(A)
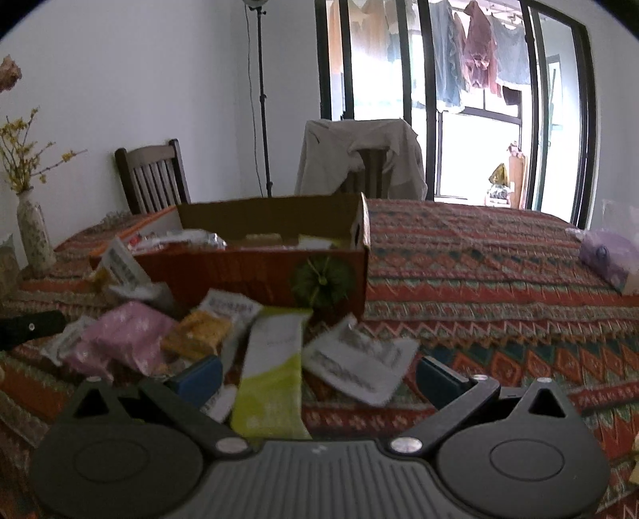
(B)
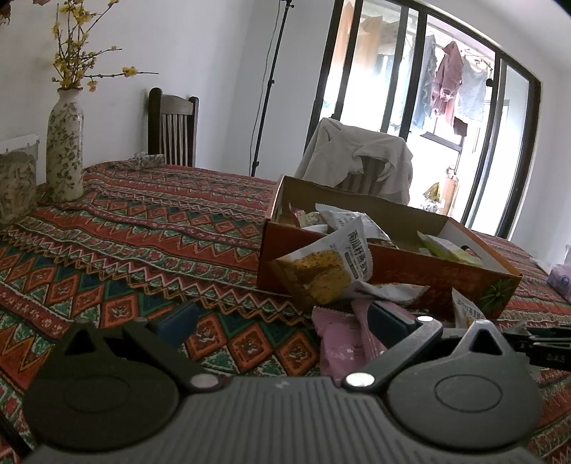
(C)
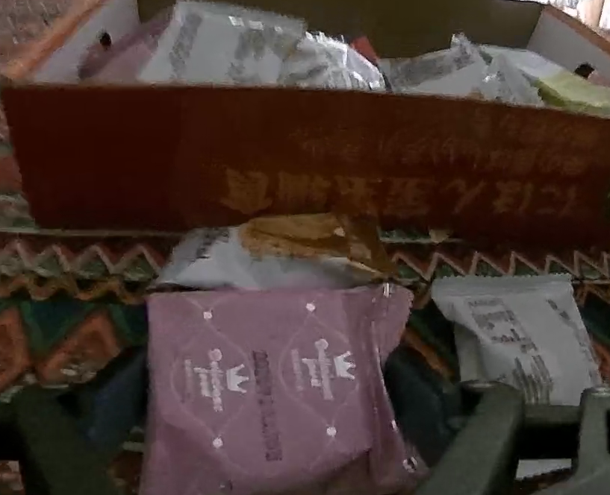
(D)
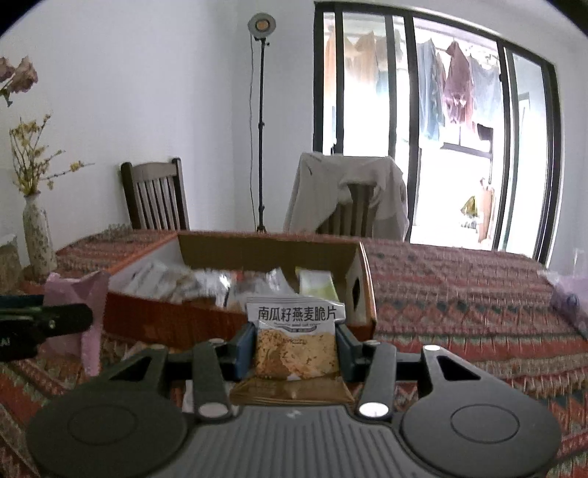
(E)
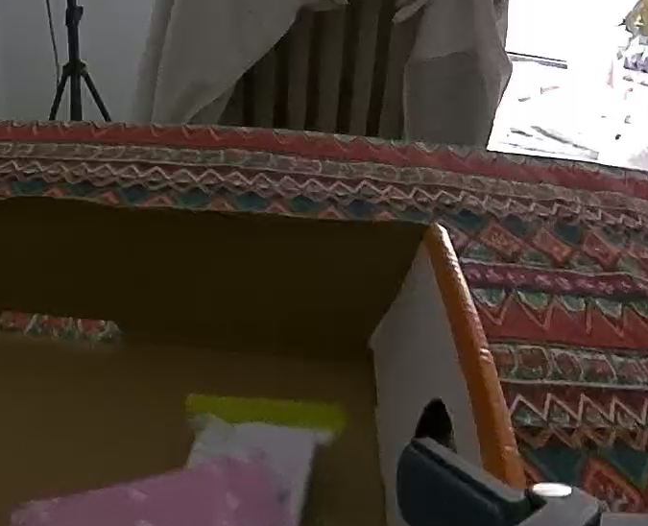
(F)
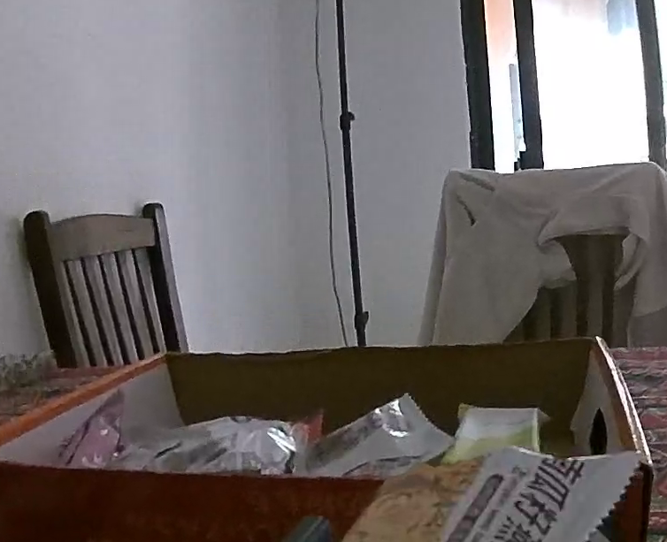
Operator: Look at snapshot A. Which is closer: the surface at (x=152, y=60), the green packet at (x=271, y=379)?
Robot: the green packet at (x=271, y=379)
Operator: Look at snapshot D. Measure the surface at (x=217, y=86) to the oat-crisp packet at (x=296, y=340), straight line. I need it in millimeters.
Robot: ~1846 millimeters
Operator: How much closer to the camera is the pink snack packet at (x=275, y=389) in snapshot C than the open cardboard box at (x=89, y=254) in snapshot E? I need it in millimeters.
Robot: 167 millimeters
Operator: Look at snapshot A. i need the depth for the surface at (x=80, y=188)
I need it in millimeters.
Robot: ~643 millimeters
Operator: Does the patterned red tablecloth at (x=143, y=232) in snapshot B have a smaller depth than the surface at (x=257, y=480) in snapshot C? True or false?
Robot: false
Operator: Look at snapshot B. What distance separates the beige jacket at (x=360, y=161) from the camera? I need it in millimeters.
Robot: ~1180 millimeters
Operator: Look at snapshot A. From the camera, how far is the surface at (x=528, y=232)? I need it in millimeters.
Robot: ~490 millimeters
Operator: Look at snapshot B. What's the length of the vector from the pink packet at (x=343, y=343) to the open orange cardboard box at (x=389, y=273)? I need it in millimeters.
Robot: ~92 millimeters
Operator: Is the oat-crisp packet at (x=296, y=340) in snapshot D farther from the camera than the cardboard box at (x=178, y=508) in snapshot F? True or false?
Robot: false
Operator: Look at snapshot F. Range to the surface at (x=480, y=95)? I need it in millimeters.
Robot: ~2009 millimeters
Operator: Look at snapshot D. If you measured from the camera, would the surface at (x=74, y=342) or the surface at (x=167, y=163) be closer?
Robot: the surface at (x=74, y=342)
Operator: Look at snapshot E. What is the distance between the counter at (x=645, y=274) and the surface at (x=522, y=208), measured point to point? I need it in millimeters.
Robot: ~101 millimeters
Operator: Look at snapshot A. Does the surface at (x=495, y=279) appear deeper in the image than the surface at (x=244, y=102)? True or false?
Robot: false
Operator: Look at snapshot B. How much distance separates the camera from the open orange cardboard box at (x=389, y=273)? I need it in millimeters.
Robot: ~236 millimeters
